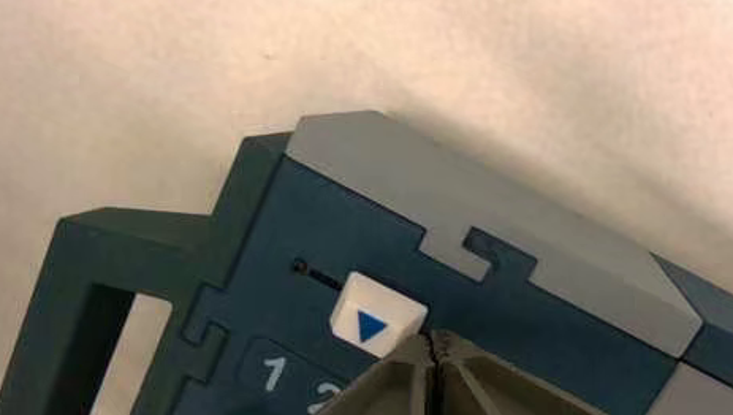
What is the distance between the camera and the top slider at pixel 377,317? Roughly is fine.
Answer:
6 inches
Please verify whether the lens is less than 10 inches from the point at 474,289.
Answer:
yes
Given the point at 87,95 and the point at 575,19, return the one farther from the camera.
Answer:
the point at 87,95
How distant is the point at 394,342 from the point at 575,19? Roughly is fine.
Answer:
5 inches
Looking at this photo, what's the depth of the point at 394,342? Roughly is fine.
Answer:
6 inches
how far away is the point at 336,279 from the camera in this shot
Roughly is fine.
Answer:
6 inches
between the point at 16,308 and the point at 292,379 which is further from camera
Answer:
the point at 16,308
